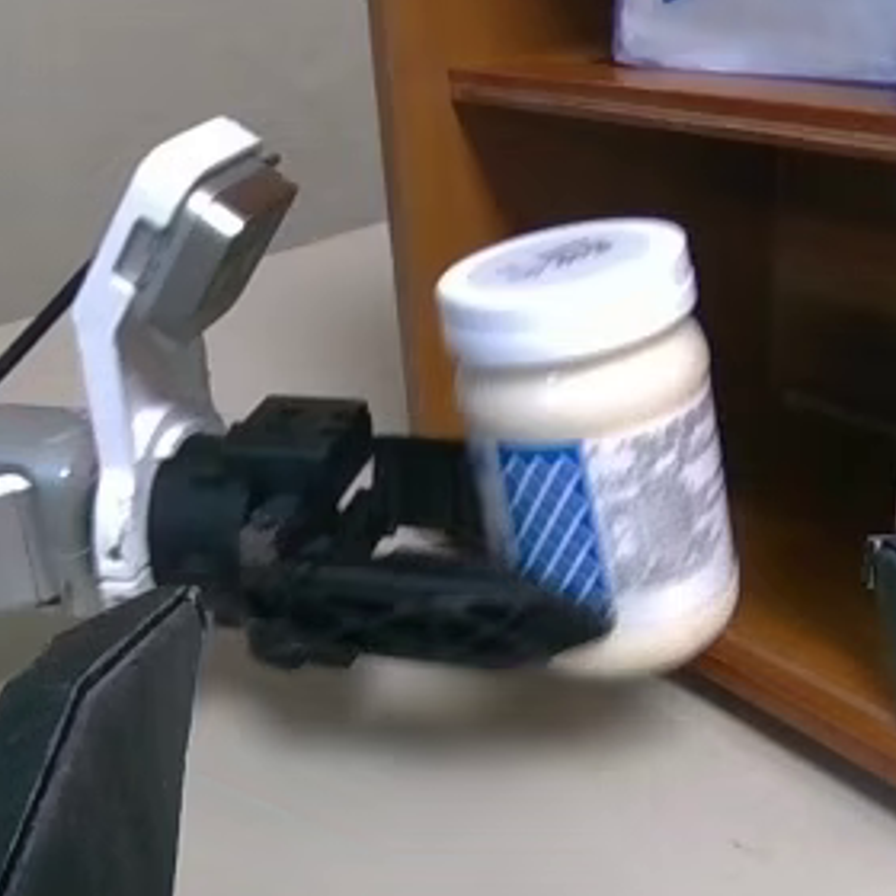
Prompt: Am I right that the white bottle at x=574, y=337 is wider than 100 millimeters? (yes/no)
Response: no

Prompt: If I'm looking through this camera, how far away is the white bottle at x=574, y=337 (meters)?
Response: about 0.254 meters

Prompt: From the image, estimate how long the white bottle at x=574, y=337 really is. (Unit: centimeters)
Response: about 10.3 centimeters

